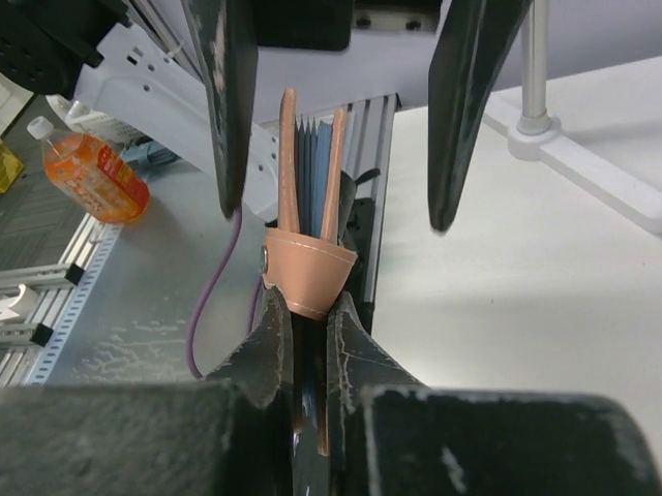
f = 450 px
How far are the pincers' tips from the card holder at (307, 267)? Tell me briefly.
The straight-line distance between the gripper tips and the card holder at (307, 267) is 3.3 cm.
